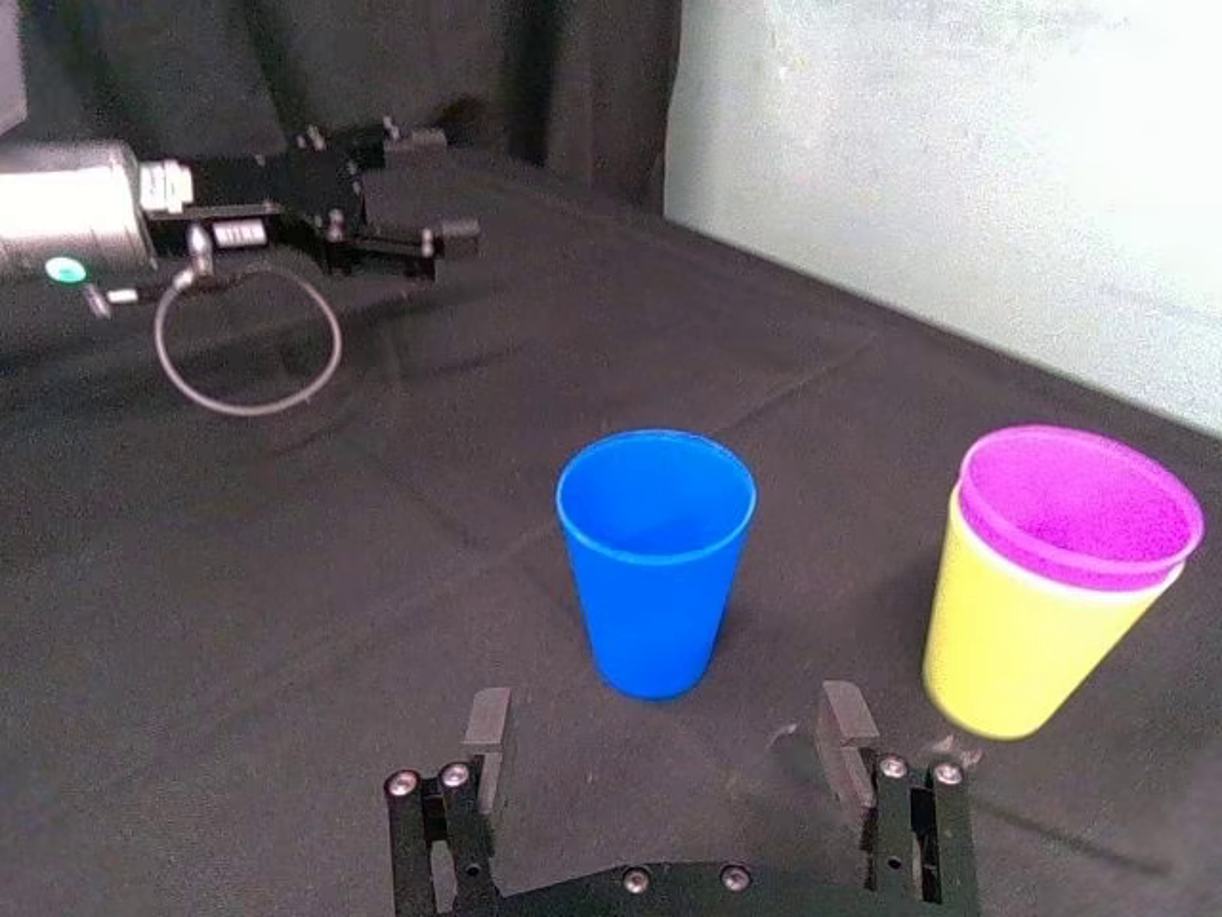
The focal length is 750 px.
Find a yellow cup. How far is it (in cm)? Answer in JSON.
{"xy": [1020, 639], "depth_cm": 22.4}
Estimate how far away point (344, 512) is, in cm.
36.0
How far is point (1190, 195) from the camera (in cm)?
57.4
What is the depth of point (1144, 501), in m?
0.230
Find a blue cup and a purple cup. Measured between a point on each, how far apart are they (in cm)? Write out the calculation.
Blue cup: pixel (655, 505), depth ≈ 28.1 cm
Purple cup: pixel (1072, 505), depth ≈ 25.0 cm
Difference across the image ≈ 13.8 cm
Depth difference = 28.1 - 25.0 = 3.1 cm
Distance = sqrt(difference across the image^2 + depth difference^2) = sqrt(13.8^2 + 3.1^2) = 14.1 cm
